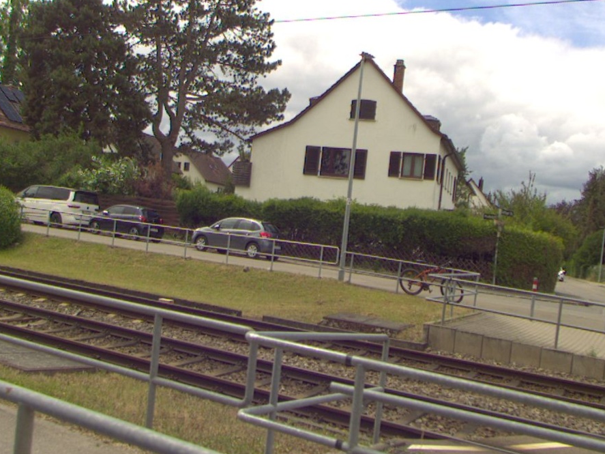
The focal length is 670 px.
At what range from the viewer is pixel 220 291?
1823 centimetres

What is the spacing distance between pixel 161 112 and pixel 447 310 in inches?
1640

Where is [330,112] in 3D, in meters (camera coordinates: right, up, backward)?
(1.40, 5.65, -34.91)

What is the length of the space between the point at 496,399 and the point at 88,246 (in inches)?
679

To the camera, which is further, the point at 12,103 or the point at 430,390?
the point at 12,103

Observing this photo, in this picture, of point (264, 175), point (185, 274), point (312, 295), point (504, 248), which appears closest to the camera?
point (312, 295)

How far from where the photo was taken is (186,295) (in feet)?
55.4

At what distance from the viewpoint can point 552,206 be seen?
31.1 m

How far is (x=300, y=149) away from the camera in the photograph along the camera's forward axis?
35343 millimetres

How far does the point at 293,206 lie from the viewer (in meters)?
28.5

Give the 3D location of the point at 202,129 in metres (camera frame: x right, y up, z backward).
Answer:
(-8.84, 8.20, -58.99)

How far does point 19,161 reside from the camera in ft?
121

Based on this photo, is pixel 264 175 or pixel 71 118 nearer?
pixel 264 175

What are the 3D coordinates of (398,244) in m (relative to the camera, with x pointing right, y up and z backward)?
(3.74, -0.64, -26.45)

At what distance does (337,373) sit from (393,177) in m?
25.2

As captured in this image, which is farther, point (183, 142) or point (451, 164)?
point (183, 142)

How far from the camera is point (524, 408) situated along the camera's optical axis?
8513 mm

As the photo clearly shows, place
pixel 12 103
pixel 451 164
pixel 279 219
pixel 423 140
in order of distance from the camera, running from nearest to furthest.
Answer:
1. pixel 279 219
2. pixel 423 140
3. pixel 451 164
4. pixel 12 103

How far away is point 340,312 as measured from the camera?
14.8m

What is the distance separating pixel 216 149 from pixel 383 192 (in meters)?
28.7

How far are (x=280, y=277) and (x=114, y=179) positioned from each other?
1834 cm

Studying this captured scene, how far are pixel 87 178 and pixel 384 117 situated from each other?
15676 mm

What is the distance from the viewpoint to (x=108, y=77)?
1837 inches
